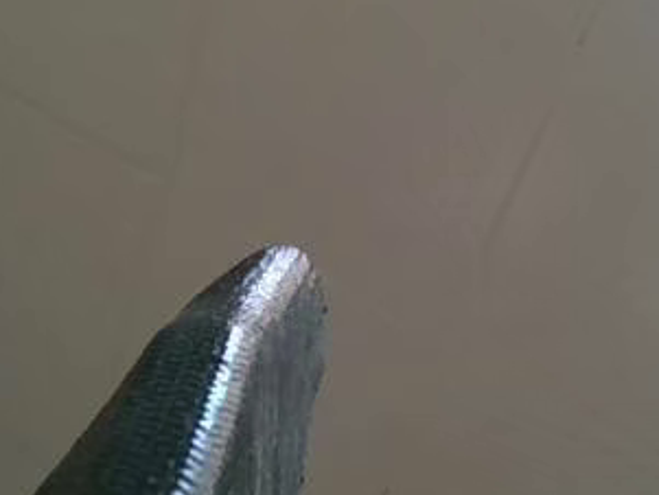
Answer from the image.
<question>How far does the camera sit from the spot at pixel (128, 123) (centimetres)? Round it. Format: JSON</question>
<answer>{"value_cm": 52}</answer>
<question>Work out how far the spot at pixel (128, 196) is from the camera's viewpoint. In centimetres, please. Round it. Format: JSON</question>
<answer>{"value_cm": 54}</answer>
<question>What distance separates the spot at pixel (583, 176) from the camera (centimetres)? Round it. Format: JSON</question>
<answer>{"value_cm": 41}</answer>
